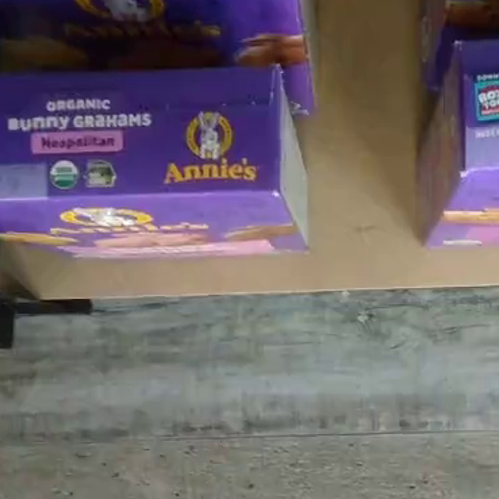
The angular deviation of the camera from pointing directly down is 12 deg.
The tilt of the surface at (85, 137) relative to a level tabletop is 5 deg.
